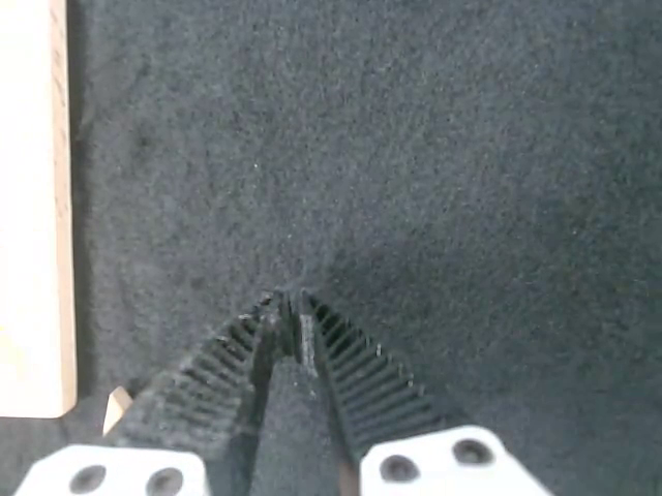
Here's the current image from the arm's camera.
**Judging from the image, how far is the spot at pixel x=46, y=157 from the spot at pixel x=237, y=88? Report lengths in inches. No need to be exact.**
Roughly 2 in in a straight line.

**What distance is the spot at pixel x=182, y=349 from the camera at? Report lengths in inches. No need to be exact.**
Estimated at 6 in.

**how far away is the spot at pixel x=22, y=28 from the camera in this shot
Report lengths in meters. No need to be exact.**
Around 0.13 m.

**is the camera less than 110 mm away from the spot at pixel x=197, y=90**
Nope

